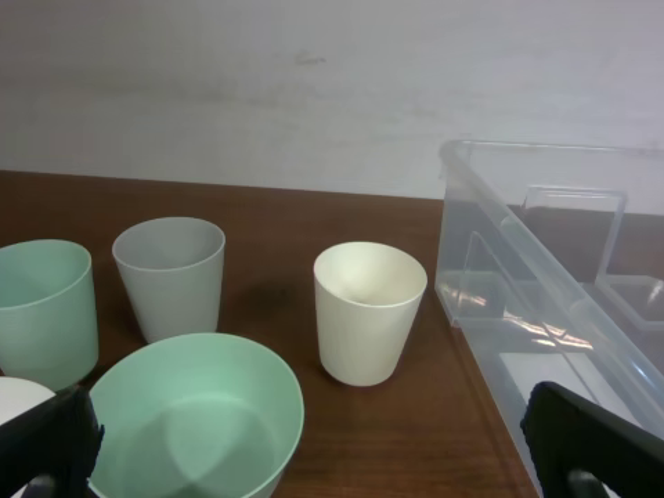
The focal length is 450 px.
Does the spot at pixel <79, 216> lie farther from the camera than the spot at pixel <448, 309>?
Yes

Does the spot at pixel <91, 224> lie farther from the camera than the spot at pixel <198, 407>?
Yes

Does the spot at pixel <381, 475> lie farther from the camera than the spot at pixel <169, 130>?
No

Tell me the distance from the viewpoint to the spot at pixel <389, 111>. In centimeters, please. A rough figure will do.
58 centimetres

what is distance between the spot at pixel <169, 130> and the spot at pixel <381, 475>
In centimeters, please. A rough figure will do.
50 centimetres

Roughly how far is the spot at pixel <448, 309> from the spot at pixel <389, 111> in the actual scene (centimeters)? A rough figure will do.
29 centimetres

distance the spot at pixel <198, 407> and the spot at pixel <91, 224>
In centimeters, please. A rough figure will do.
31 centimetres

